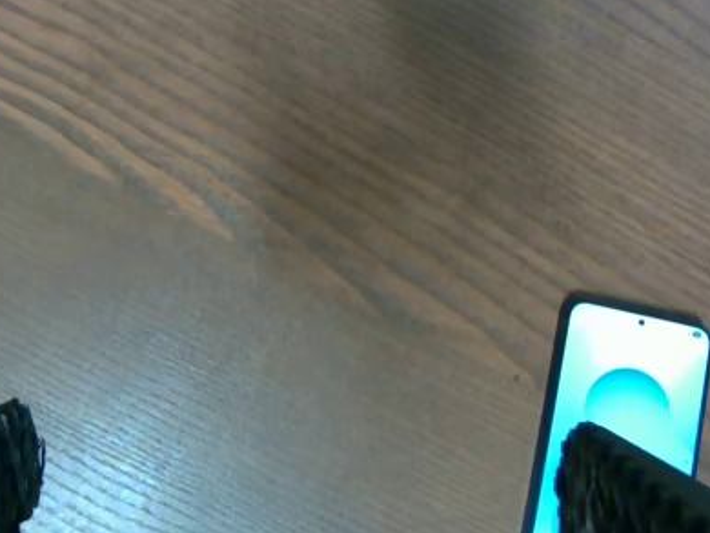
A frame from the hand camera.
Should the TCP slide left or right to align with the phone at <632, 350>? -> Right, that's it.
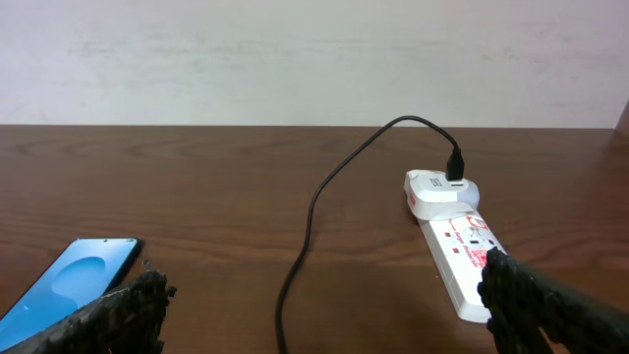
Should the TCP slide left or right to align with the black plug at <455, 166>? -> Right, that's it.
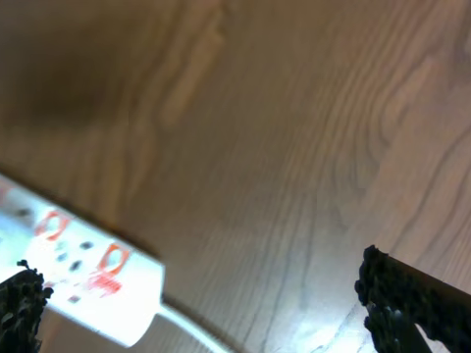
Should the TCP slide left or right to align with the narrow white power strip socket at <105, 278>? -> Left, that's it.
